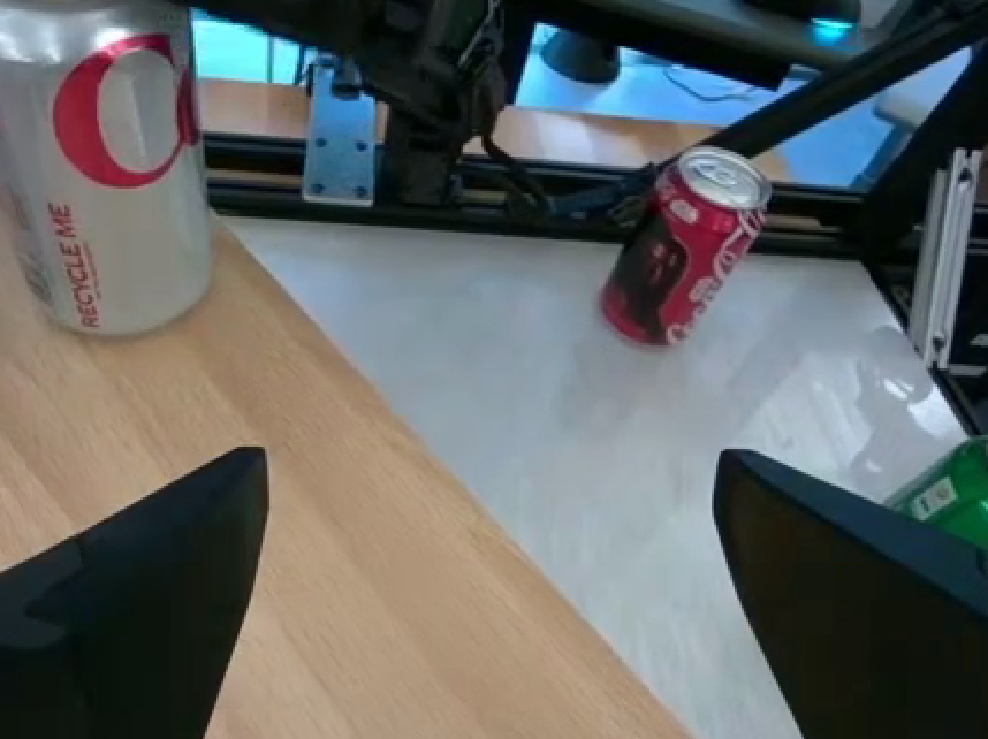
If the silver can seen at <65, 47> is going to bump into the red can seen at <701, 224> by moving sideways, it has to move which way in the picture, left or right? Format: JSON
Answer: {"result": "right"}
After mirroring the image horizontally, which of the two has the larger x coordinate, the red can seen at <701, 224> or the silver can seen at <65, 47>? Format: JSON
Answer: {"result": "the silver can"}
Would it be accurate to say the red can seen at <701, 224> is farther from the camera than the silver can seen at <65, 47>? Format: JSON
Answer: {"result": "yes"}
